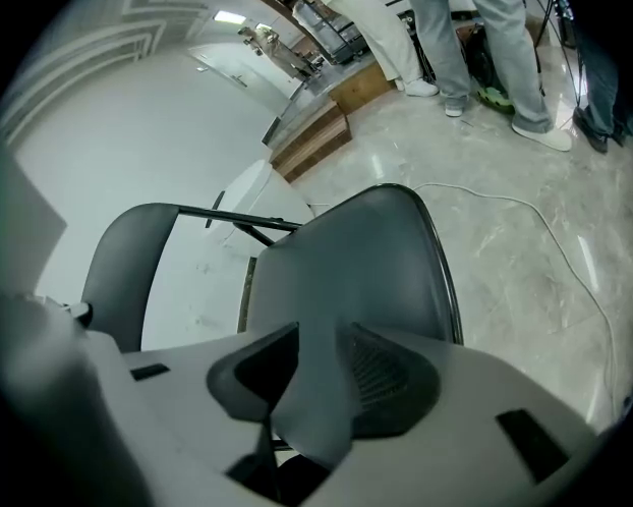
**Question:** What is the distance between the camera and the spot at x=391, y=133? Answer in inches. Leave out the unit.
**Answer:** 30

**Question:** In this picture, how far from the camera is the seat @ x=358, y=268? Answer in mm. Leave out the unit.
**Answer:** 185

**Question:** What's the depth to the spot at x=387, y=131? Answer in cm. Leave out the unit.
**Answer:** 79

